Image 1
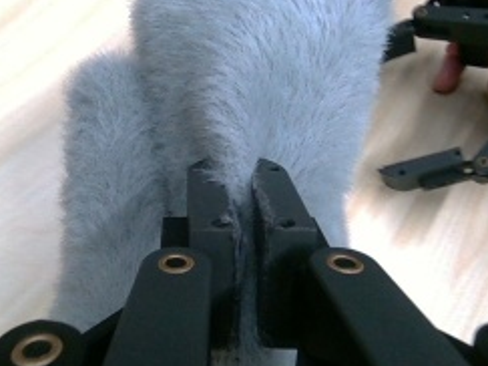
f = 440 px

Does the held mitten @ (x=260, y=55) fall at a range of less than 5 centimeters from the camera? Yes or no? No
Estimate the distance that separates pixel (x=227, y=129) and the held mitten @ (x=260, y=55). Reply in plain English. They're about 2.2 centimeters apart.
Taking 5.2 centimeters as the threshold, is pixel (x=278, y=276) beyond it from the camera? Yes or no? Yes
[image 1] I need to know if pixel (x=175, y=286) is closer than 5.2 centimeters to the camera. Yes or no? No
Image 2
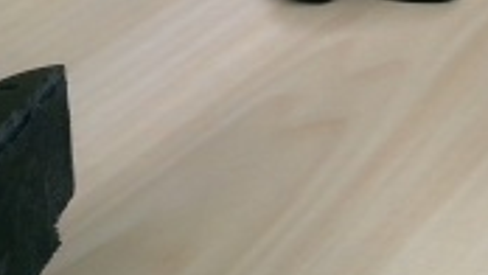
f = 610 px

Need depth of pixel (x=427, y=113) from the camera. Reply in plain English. It's 25.0 centimeters away.
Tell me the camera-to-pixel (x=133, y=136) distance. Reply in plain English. Pixel (x=133, y=136) sits about 22.4 centimeters away.
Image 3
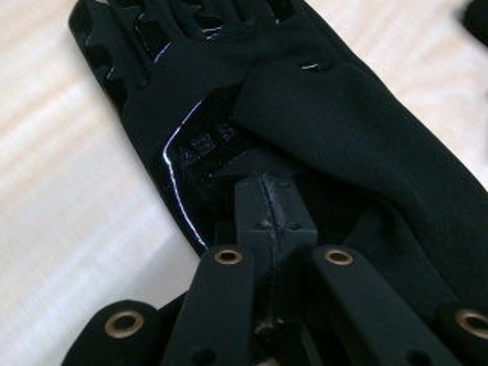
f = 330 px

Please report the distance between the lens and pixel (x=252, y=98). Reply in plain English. About 11.8 centimeters.
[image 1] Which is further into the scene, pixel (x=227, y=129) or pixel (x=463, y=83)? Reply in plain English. That would be pixel (x=463, y=83).
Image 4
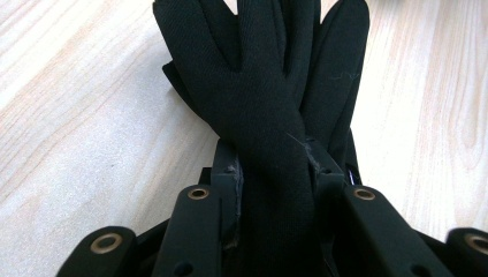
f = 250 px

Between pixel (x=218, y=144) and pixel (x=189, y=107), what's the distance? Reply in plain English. The distance is about 4.0 centimeters.
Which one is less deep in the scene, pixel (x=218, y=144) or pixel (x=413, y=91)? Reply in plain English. The nearer one is pixel (x=218, y=144).
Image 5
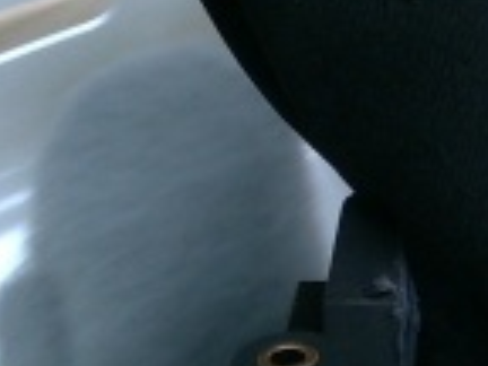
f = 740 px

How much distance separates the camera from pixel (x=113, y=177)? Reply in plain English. About 28.8 centimeters.
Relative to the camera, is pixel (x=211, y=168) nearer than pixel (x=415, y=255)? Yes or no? No
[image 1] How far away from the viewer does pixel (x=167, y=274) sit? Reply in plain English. It's roughly 6.9 centimeters from the lens.
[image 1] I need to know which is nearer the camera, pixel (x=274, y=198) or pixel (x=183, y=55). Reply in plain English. It looks like pixel (x=274, y=198) is nearer.
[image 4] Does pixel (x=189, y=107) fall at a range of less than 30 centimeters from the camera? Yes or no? Yes
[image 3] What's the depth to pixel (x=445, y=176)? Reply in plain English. Roughly 11.1 centimeters from the viewpoint.
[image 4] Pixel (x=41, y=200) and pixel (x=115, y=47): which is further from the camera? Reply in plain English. Farther: pixel (x=115, y=47)
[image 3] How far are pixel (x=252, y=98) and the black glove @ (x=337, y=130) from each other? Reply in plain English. It comes to 3.2 centimeters.
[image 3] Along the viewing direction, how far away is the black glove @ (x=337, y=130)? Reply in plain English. Around 11.4 centimeters.
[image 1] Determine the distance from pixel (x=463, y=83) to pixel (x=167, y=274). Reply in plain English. Roughly 30.5 centimeters in a straight line.
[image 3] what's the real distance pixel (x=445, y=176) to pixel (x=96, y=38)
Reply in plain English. Straight line: 13.4 centimeters.
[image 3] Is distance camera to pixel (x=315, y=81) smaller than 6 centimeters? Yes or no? No
